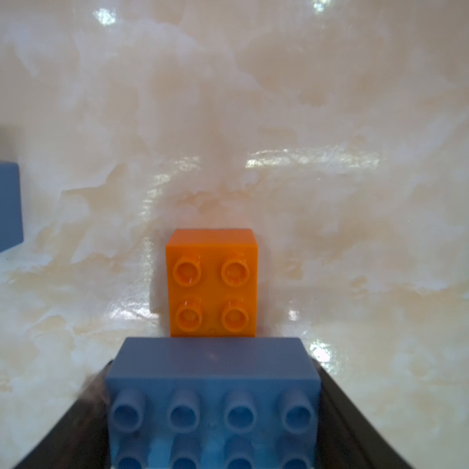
(1) Based on the hand-eye camera, up or down to aim at the orange brick at (212, 284)? Return JSON.
Solution: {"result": "up"}
(2) How far must the fingertips go to be at the blue brick at (213, 389)? Measure in inches. Return JSON.
Solution: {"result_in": 0.8}
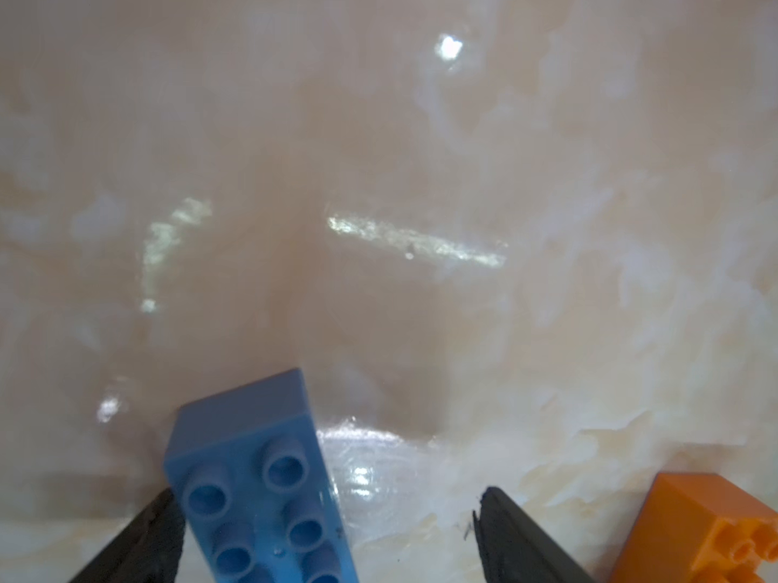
(3) How far must the fingertips go to be at the single blue brick at (265, 515)? Measure in inches. Return JSON.
Solution: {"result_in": 0.9}
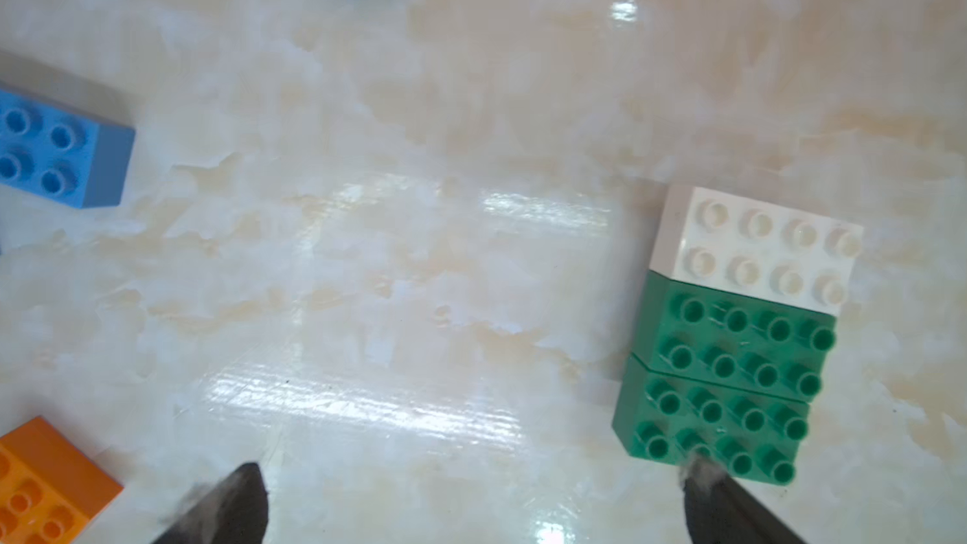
(4) How far must the fingertips go to be at the started block at (734, 336)? Measure in inches. Return JSON.
Solution: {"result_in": 4.7}
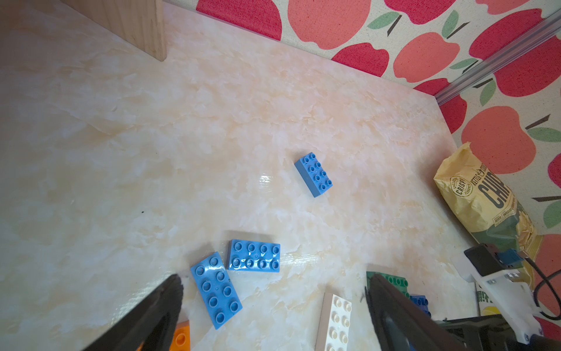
(5) How far must the fingertips go to be at the light-blue brick? Measure in inches. Return JSON.
Solution: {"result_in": 5.9}
